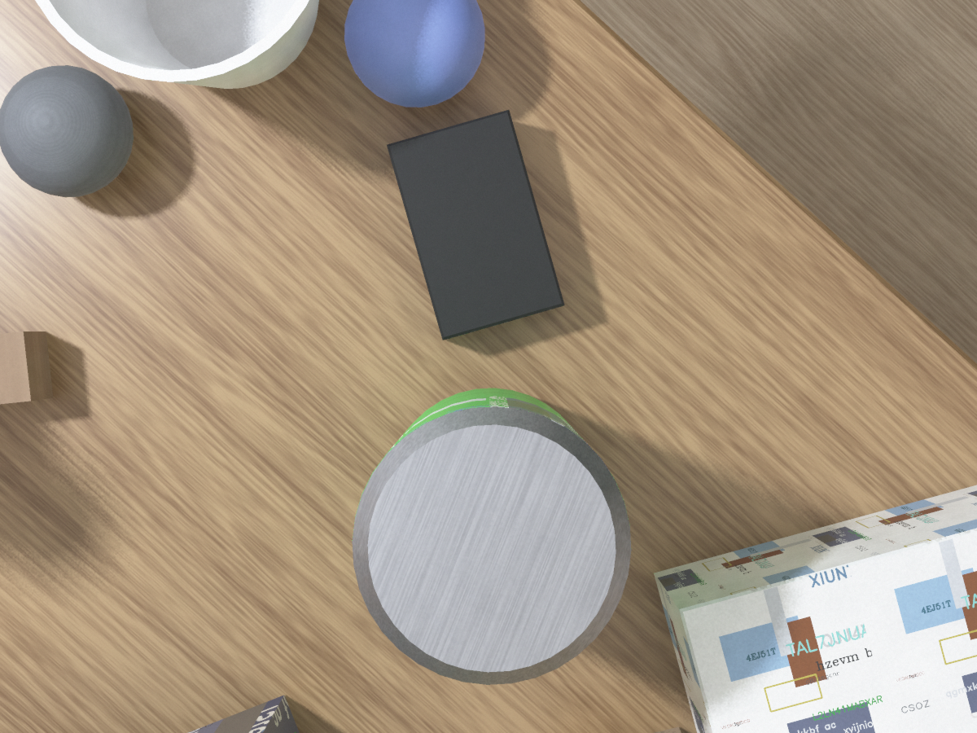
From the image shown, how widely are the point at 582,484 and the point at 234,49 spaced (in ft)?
0.66

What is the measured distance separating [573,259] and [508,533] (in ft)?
0.47

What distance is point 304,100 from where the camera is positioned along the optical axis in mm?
437

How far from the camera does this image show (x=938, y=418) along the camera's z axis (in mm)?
440

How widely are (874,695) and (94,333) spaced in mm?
263

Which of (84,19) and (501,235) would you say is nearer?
(84,19)

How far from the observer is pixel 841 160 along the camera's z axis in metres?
1.34

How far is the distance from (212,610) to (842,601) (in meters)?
0.20

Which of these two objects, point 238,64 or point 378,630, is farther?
point 378,630

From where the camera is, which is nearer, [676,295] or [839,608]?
[839,608]

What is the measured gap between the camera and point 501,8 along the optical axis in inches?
17.19

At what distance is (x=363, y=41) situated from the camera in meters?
0.40

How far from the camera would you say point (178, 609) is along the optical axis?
44.1 cm

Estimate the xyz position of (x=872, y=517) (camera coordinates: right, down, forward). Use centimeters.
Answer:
(12.2, 4.8, 43.3)

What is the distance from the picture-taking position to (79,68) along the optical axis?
0.41 meters

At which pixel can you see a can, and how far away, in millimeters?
[491, 540], 318 millimeters

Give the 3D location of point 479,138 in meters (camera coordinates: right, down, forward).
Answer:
(-0.003, -0.070, 0.417)

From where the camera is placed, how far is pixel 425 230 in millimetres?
417
